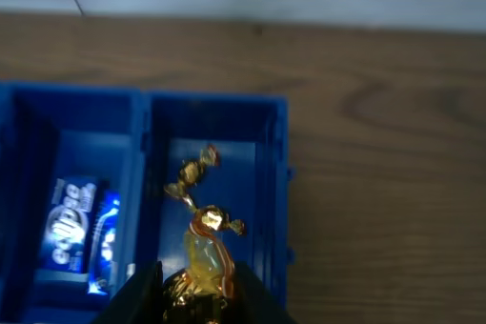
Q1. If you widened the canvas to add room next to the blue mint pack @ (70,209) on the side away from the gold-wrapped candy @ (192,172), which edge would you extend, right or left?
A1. Left

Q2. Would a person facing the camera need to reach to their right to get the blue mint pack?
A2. Yes

